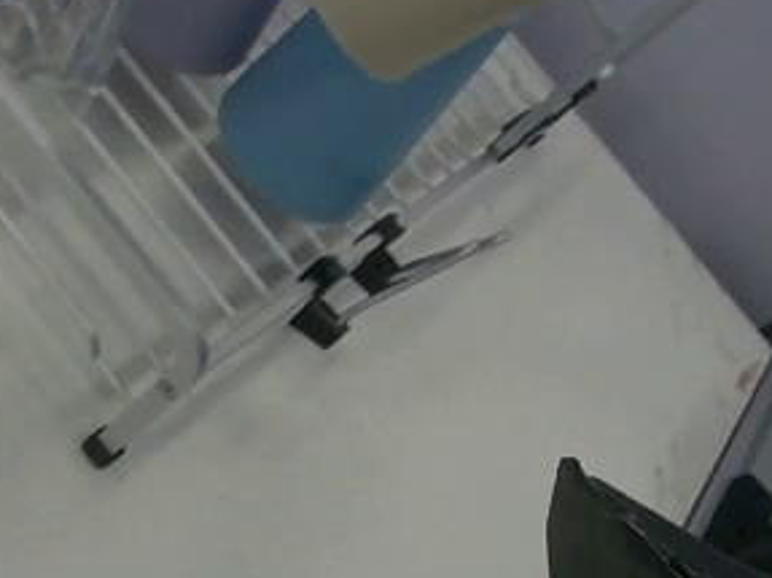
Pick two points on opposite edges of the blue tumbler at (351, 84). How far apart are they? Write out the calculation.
Real size ≈ 7.5 cm
Opposite edges: (288, 31), (418, 140)
Size in pixels = sqrt((418 - 288)^2 + (140 - 31)^2) = 170 px
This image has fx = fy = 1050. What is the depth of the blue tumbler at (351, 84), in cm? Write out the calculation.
Depth = focal length * real size / size in pixels = 1050 * 7.5 / 170 = 46.3 cm
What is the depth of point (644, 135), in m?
0.800
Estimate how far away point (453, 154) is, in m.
0.655
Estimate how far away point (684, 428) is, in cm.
66.9
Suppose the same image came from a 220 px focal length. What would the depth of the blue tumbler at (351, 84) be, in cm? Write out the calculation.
Depth = focal length * real size / size in pixels = 220 * 7.5 / 170 = 9.7 cm
